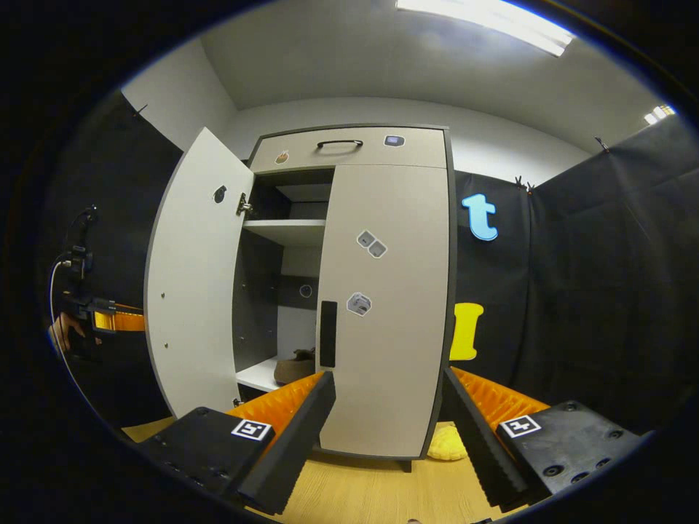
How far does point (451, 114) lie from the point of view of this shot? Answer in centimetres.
129.9 centimetres from the camera.

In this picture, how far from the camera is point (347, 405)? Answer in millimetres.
Close to 401 millimetres.

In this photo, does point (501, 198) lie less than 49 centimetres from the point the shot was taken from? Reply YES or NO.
NO.

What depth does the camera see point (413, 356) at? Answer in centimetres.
About 39.5 centimetres from the camera.

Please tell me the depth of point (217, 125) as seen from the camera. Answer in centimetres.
Its depth is about 138.0 centimetres.

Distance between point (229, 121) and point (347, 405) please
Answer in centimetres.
~235.4 centimetres

